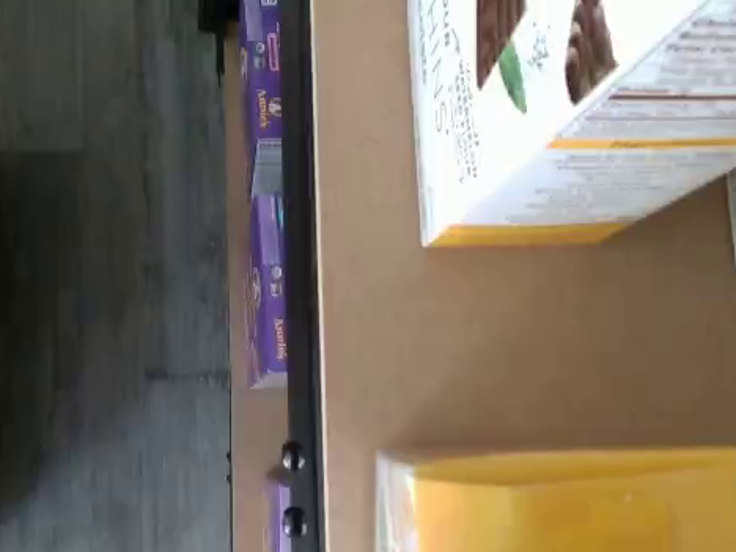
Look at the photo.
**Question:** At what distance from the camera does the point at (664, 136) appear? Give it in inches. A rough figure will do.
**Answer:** 7 in

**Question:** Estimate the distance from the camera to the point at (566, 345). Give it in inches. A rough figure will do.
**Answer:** 11 in

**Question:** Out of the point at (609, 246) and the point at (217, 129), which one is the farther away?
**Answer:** the point at (217, 129)

